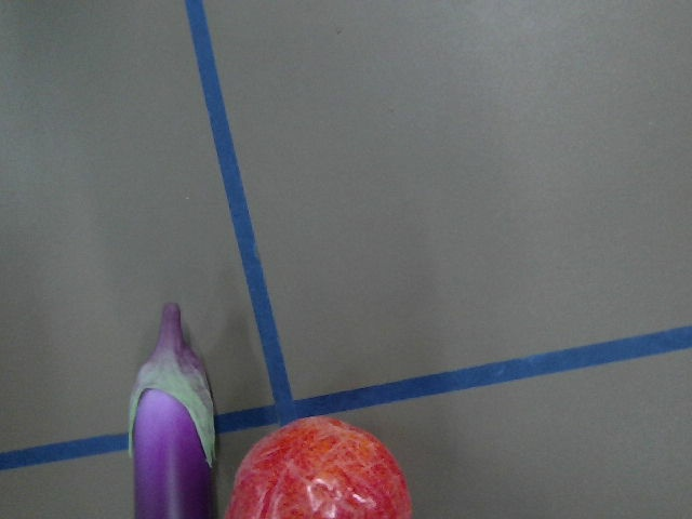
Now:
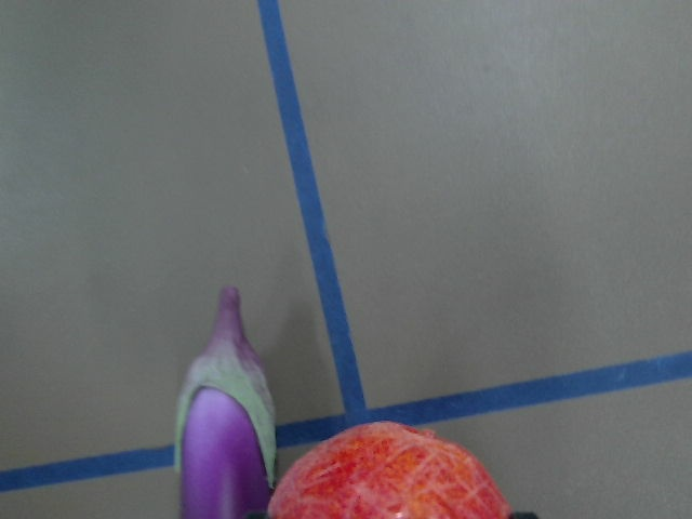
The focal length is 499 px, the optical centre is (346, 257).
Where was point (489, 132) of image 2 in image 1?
[395, 161]
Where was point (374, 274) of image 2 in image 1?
[298, 285]
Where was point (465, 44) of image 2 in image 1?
[375, 81]
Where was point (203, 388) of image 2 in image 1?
[148, 390]
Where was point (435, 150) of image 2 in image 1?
[349, 177]
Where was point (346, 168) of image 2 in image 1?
[273, 192]
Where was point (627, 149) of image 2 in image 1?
[511, 177]
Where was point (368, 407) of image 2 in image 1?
[294, 398]
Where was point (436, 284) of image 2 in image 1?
[350, 295]
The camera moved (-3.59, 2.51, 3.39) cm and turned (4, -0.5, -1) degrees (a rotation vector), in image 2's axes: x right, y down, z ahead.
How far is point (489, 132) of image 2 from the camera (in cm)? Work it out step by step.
In image 1: (395, 161)
Lens distortion: small
Without the rotation = (395, 161) rotated by (-4, 0.5, 1) degrees = (400, 198)
Parallax in x = 400 - 489 = -89 px
Pixels from centre = 400 - 346 = 54 px
Depth = (focal length * move right - pixels from centre * move ahead) / parallax = (499 * (-3.59) - 54 * 3.39) / (-89) = (-1791.41 - 183.06) / (-89) = -1974.47 / (-89) = 22.2 cm
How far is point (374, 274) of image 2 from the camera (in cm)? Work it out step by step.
In image 1: (298, 285)
Lens distortion: small
Without the rotation = (298, 285) rotated by (-4, 0.5, 1) degrees = (301, 319)
Parallax in x = 301 - 374 = -73 px
Pixels from centre = 301 - 346 = -45 px
Depth = (focal length * move right - pixels from centre * move ahead) / parallax = (499 * (-3.59) - (-45) * 3.39) / (-73) = (-1791.41 - (-152.55)) / (-73) = -1638.86 / (-73) = 22.5 cm
